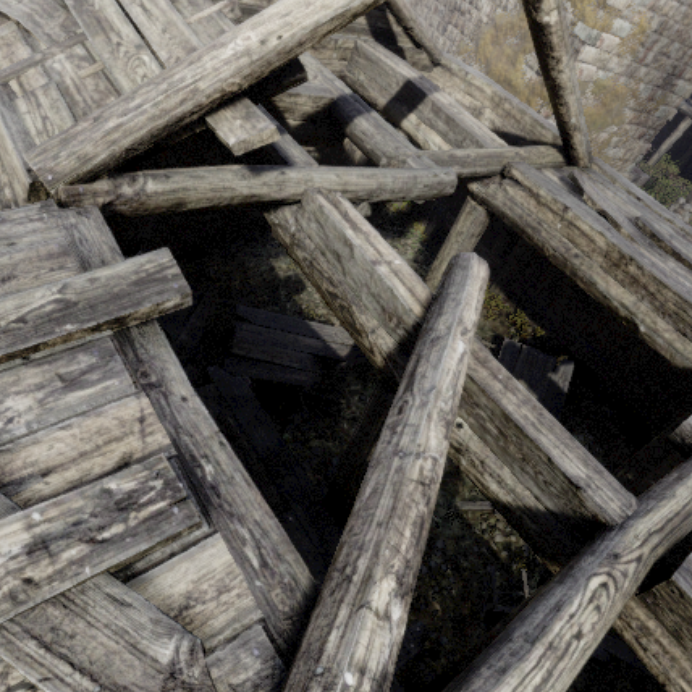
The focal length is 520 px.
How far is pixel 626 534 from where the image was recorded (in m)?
3.47

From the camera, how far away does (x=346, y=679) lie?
2060mm

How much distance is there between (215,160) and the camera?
420 inches

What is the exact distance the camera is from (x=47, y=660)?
2233mm

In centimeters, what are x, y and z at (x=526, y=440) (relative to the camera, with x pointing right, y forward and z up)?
(141, 397, -74)

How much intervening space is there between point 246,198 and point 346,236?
1.12m

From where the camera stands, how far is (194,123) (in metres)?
4.65

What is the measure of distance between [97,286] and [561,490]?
3.62 meters

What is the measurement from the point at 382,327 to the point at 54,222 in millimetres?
2834

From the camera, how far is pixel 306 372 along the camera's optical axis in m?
9.90

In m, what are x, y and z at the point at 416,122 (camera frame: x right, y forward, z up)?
(1.28, 9.24, 4.01)

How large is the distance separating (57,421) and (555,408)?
29.2 feet

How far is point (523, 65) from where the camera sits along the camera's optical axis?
15.7 metres

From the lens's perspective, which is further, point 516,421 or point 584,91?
point 584,91

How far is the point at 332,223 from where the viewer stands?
5.27 m

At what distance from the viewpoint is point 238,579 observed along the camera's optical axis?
2.59 m

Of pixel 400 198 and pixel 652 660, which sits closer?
pixel 652 660

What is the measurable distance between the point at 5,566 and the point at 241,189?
3842 mm

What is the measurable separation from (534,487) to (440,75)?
10532mm

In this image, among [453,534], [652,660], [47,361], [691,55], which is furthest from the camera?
[691,55]

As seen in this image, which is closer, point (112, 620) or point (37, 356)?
point (112, 620)

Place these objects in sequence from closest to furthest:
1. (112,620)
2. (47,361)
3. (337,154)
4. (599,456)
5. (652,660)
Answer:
(112,620) < (47,361) < (652,660) < (599,456) < (337,154)

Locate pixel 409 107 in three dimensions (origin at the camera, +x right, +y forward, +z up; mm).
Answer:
(1176, 9323, 4306)
